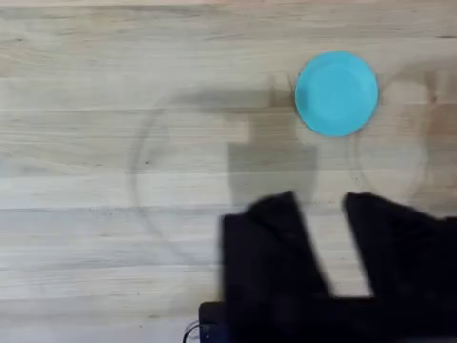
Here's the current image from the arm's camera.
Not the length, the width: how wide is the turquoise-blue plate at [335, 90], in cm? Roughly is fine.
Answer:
12 cm.
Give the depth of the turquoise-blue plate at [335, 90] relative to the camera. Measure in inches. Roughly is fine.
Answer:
19 in.
